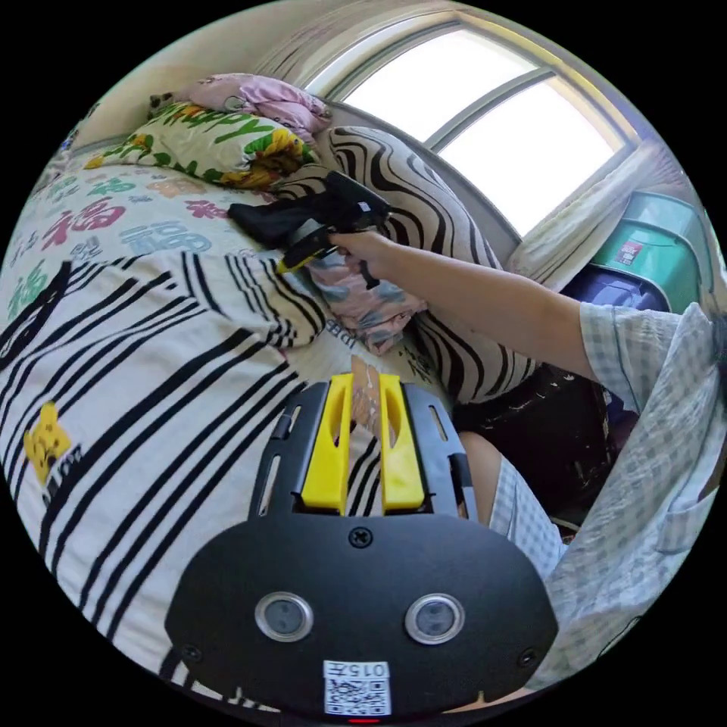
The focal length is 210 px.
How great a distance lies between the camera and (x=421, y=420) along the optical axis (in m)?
0.089

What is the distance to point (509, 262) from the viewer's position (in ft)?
2.343

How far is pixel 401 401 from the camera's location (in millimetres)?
98

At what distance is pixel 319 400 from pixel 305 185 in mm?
814

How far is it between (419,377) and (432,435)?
378 millimetres

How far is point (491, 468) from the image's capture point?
32.5 cm

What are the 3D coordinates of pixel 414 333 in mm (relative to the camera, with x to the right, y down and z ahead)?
(121, -92, 523)

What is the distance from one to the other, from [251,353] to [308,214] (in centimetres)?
39.3

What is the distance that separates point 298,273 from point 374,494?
0.392 m

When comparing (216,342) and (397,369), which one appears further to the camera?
(397,369)

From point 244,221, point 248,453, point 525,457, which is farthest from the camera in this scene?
point 525,457

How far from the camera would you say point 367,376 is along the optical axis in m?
0.336

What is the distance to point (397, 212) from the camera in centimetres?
41.4

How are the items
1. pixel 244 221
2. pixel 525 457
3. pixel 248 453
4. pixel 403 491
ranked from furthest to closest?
pixel 525 457 → pixel 244 221 → pixel 248 453 → pixel 403 491

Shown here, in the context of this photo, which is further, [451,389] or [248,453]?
[451,389]

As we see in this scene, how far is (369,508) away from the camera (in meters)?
0.202

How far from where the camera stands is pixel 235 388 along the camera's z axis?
18.7 cm

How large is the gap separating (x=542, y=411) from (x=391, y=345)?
415 mm

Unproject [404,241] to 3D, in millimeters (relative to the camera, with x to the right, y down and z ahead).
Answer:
(88, -293, 433)

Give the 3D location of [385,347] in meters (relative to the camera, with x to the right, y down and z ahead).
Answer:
(0.037, -0.044, 0.404)

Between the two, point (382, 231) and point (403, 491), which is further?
point (382, 231)

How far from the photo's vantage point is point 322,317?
12.17 inches

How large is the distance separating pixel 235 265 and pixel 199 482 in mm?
311
